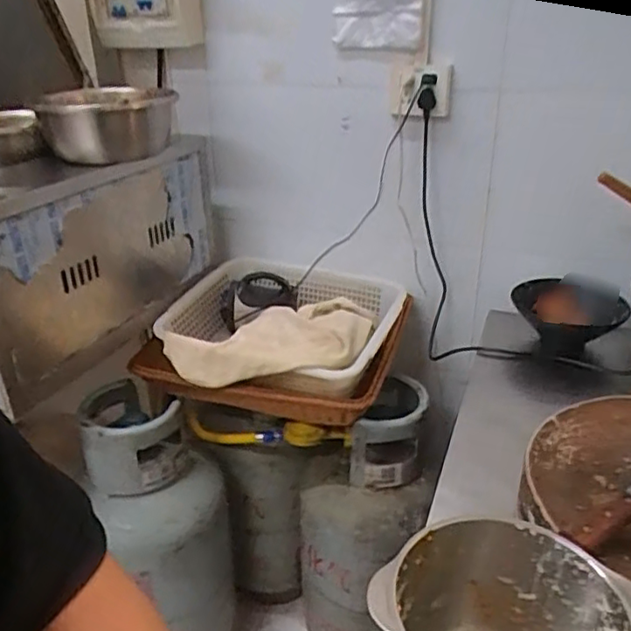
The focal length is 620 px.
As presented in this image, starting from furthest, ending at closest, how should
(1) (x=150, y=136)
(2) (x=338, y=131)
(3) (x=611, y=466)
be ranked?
(2) (x=338, y=131) > (1) (x=150, y=136) > (3) (x=611, y=466)

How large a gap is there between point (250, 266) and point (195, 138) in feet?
0.869

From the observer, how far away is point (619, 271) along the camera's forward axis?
1.156m

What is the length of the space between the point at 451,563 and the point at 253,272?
0.779 meters

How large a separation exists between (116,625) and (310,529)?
0.885 metres

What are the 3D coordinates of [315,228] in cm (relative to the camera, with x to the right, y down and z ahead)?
(0.1, -18.3, 131.3)

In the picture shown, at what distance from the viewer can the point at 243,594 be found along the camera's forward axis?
154.1cm

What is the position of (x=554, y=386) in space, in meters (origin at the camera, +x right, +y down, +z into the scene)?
(0.376, 0.112, 0.979)

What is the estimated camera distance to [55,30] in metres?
1.021

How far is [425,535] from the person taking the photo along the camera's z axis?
55.3 centimetres

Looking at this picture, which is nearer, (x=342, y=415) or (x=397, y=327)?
(x=342, y=415)

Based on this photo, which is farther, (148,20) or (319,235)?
(319,235)

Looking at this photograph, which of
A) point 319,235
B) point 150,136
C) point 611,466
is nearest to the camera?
point 611,466

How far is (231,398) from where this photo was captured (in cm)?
112.5

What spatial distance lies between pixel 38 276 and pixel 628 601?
2.732 feet

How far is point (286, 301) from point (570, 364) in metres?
0.539

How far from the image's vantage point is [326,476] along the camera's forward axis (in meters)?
1.239

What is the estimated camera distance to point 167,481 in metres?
1.110

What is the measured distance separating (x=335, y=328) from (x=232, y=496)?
494 mm

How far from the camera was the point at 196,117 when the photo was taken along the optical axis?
1157 mm

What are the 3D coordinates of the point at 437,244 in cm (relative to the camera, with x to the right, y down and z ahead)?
(23.9, -14.0, 122.1)

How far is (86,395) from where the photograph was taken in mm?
1179
